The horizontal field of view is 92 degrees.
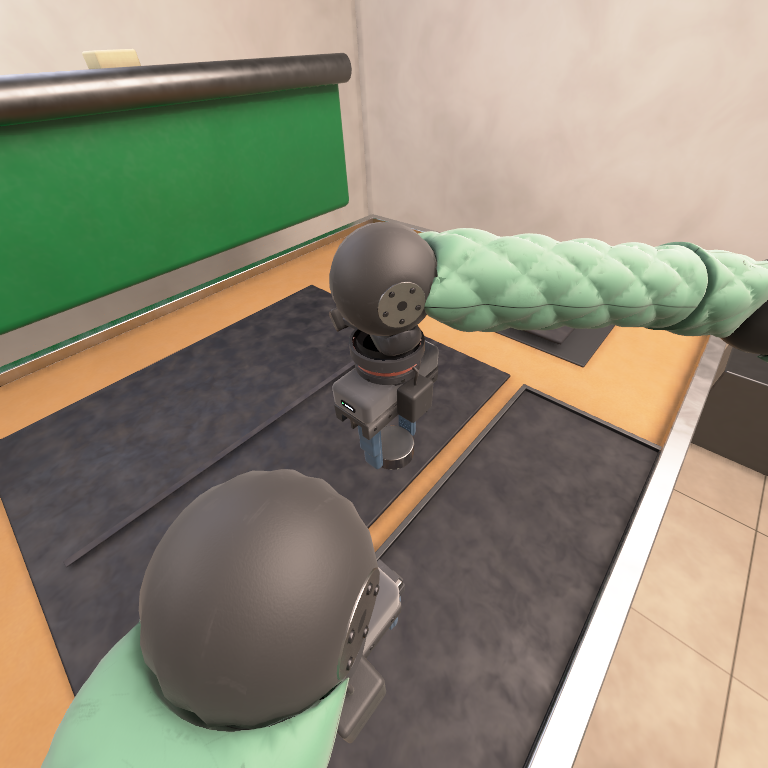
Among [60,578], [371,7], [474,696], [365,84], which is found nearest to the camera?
[474,696]

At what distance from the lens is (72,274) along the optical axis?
49.02 inches

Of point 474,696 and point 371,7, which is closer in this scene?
point 474,696

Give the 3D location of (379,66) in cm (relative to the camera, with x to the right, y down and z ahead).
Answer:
(-3.5, -249.8, 289.7)

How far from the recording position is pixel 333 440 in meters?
0.82

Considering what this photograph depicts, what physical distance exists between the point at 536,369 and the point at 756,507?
135.2cm

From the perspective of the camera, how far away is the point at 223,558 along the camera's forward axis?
0.12 meters

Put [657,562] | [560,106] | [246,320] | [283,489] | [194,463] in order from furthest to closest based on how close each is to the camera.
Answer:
1. [560,106]
2. [657,562]
3. [246,320]
4. [194,463]
5. [283,489]

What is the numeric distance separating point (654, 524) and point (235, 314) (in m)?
1.23

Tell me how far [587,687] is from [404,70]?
11.819ft

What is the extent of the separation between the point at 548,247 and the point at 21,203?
1.49 meters

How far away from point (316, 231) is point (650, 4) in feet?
8.36

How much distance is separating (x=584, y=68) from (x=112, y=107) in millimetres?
2411

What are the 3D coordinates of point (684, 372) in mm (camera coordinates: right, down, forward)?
(774, -30, 948)

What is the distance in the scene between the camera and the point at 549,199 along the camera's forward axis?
8.490 ft

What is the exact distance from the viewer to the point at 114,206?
4.104 ft

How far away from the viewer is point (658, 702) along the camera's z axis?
1082mm

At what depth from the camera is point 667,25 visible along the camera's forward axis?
182.0 cm

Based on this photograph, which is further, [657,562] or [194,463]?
[657,562]

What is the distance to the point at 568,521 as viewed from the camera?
0.66 m

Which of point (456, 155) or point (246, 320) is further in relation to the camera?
point (456, 155)

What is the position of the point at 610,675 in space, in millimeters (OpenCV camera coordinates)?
(696, 896, 1131)

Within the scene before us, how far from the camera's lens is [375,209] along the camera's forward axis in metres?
3.70
